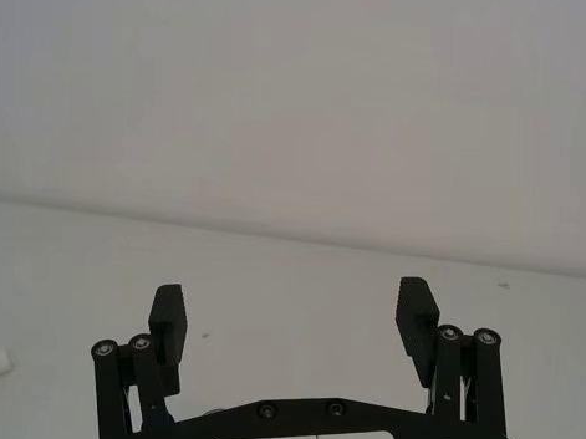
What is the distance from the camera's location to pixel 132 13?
0.437 meters

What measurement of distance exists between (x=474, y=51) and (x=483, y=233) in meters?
0.168

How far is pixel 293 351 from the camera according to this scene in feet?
1.133

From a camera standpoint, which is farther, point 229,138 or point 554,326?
point 229,138

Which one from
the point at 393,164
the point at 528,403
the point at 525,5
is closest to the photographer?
the point at 528,403

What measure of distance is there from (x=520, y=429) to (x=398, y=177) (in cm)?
23.9

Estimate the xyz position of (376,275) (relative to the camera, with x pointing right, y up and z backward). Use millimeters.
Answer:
(73, -49, -430)

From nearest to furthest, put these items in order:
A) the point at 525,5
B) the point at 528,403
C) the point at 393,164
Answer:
the point at 528,403
the point at 525,5
the point at 393,164

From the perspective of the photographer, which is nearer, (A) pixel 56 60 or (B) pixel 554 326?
(B) pixel 554 326

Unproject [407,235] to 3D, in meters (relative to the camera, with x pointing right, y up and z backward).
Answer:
(0.113, -0.017, -0.489)

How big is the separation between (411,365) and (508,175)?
0.205m

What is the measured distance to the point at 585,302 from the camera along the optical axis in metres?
0.417

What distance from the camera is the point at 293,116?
1.489 feet

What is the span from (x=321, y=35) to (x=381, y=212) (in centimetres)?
17.2

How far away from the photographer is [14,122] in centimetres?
50.9

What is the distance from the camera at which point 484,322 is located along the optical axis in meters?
0.386

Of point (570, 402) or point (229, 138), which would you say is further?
point (229, 138)

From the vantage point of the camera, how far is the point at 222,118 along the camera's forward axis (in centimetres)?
46.7

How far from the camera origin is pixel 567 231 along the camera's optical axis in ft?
1.508

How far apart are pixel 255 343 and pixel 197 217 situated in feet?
0.693

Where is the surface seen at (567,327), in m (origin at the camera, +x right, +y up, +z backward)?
(0.217, -0.086, -0.387)

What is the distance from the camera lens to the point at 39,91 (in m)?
0.487

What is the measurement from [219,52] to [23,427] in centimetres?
33.0
